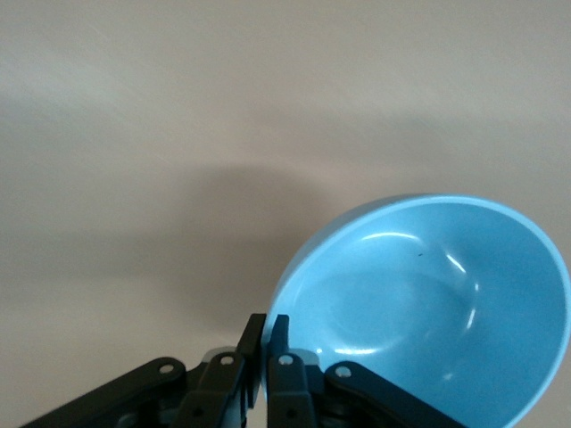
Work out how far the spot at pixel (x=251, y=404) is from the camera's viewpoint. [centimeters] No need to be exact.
~13 centimeters

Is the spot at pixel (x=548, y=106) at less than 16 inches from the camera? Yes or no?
yes

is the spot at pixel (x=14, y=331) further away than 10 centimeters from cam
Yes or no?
yes

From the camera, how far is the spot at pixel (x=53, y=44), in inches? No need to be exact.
~8 inches

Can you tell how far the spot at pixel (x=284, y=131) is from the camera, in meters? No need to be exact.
~0.24 meters

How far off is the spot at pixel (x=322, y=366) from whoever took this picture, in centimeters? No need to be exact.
~18 centimeters

